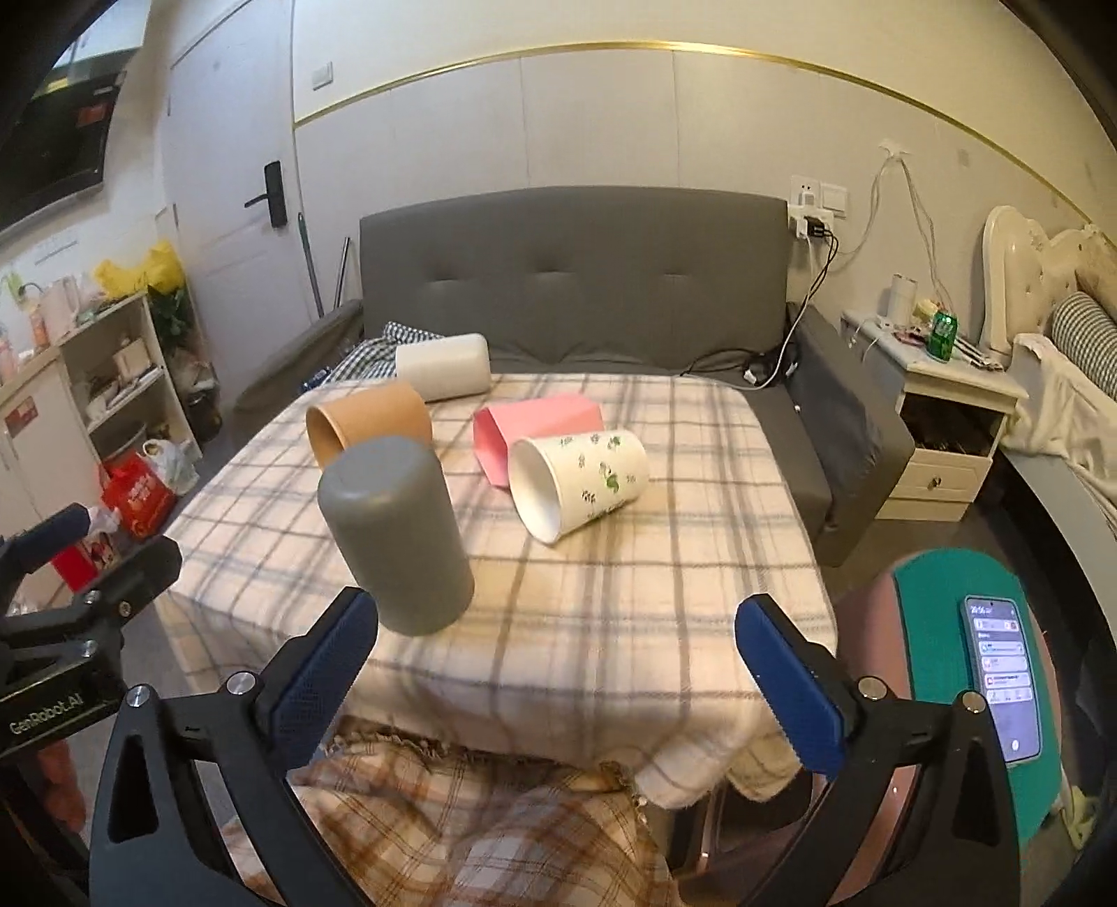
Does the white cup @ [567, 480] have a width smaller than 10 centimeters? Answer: Yes.
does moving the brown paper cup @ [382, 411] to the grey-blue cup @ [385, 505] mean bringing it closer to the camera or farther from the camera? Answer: Closer.
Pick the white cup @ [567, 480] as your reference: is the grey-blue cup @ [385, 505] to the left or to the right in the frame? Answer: Left.
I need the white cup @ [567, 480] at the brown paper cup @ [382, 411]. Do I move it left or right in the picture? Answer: Left.
